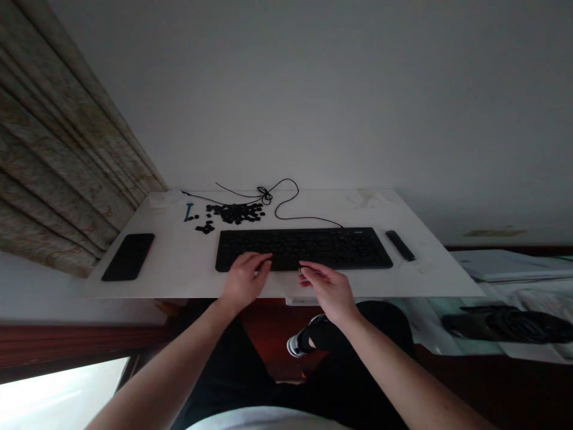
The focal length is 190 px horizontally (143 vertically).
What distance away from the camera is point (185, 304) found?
0.948 meters

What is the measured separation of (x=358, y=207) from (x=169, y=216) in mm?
597

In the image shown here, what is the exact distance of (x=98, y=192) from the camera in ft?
1.203

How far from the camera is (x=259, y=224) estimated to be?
0.547m

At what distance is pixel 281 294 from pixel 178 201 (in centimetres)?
48.6

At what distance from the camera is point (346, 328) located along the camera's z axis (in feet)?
1.019

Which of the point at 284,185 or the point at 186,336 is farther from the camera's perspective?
the point at 284,185

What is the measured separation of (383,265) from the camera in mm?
483

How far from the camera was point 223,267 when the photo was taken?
1.387 feet

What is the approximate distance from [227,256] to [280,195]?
307mm

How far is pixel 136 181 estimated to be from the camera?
1.730ft

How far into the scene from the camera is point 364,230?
539 millimetres

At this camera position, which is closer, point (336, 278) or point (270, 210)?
point (336, 278)

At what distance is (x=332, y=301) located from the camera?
320mm

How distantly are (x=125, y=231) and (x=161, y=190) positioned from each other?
0.680 feet

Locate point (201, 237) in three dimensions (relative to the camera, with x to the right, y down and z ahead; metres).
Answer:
(-0.234, 0.083, 0.480)

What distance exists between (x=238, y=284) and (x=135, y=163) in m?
0.523

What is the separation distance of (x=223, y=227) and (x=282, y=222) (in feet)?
0.573

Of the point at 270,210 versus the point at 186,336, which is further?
the point at 270,210

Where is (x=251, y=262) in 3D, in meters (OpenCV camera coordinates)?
(-0.071, 0.122, 0.359)

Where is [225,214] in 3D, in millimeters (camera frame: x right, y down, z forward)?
(-192, -4, 559)
